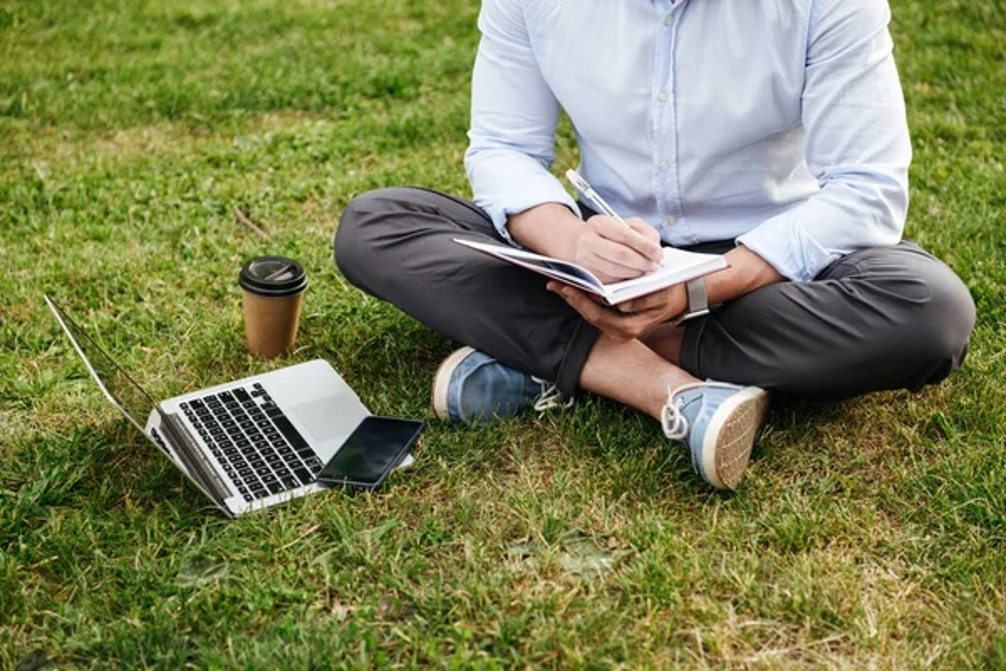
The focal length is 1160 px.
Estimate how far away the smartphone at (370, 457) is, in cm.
289.3
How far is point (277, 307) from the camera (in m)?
3.355
